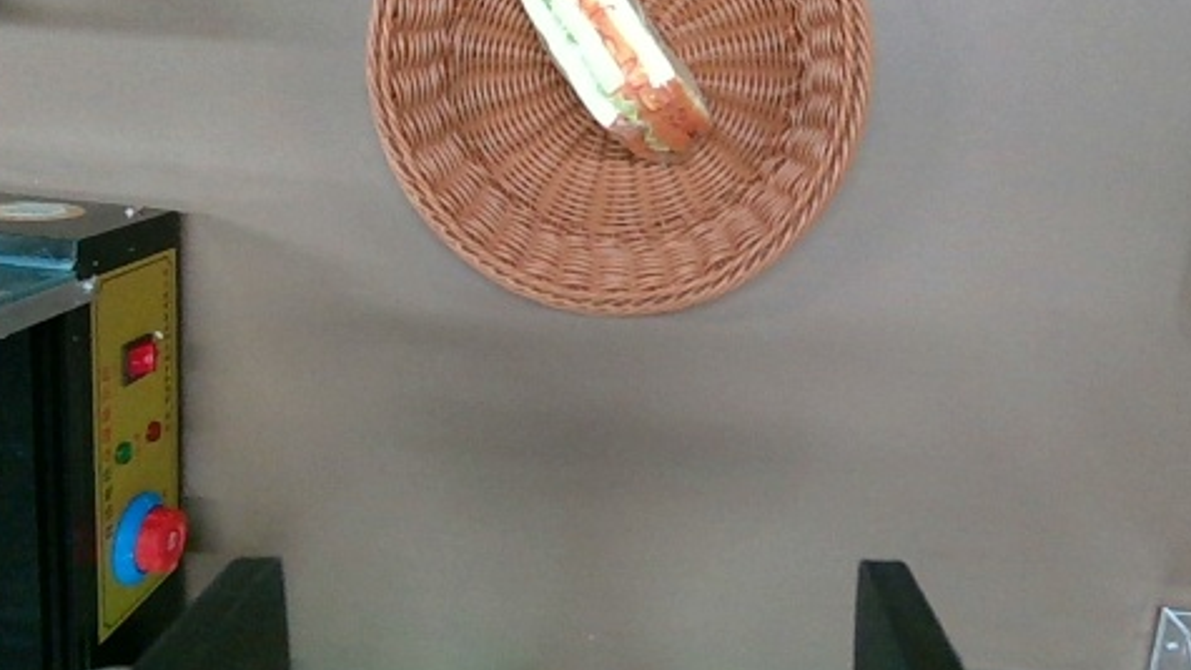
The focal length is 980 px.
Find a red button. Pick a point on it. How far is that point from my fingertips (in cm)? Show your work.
Where the fingertips would meet: pixel (578, 575), depth ≈ 16.3 cm
Red button: pixel (161, 538), depth ≈ 61.0 cm
Ahead = object depth - fingertip depth = 61.0 - 16.3 = 44.7 cm
Right of the fingertips ≈ -29.6 cm
Down from the fingertips ≈ 12.0 cm
Distance = √(ahead² + right² + down²) = √(44.7² + (-29.6)² + 12.0²) = 54.9 cm
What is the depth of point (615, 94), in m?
0.497
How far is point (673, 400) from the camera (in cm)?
66.1
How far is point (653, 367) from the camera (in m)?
0.657
